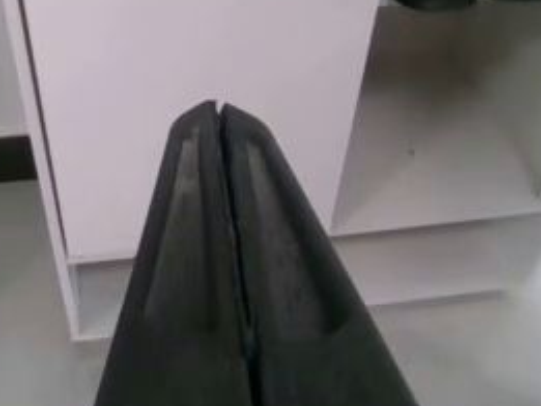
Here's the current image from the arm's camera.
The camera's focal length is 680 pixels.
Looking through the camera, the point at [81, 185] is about 22.6 inches away.
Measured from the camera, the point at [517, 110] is 31.0 inches away.
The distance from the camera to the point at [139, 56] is 19.4 inches.
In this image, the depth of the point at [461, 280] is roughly 32.1 inches.
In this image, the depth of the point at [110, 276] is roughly 30.2 inches.
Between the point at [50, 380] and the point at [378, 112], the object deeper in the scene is the point at [378, 112].
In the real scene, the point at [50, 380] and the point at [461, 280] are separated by 18.3 inches, point to point.
